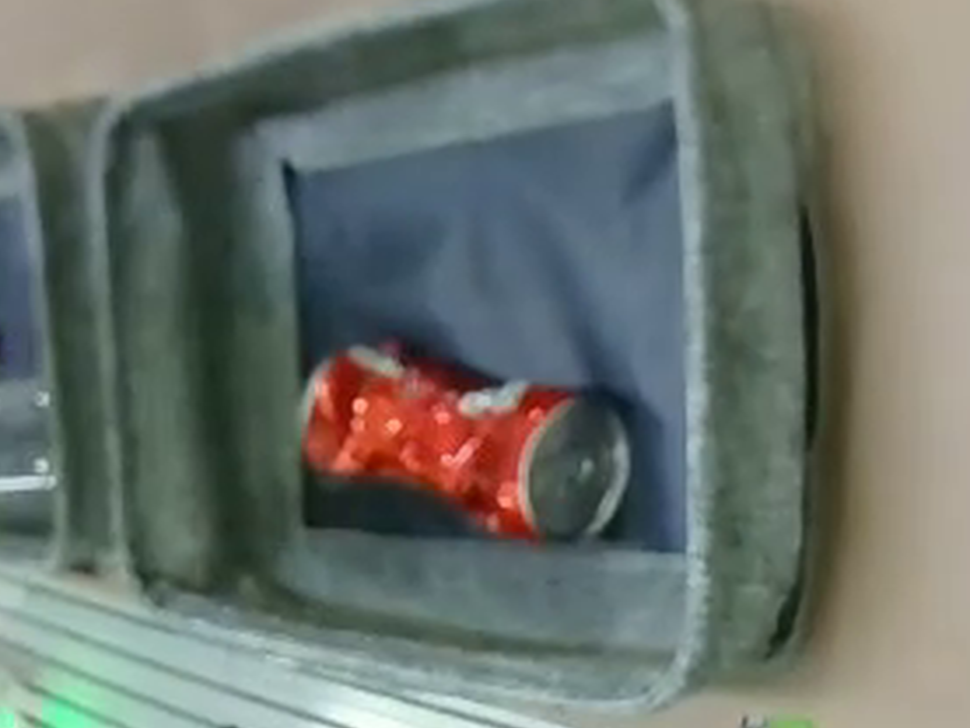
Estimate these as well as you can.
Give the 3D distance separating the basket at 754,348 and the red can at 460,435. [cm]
11.8 cm
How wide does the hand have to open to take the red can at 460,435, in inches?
1.8 in
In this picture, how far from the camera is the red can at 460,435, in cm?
43.8 cm
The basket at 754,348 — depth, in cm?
35.4 cm
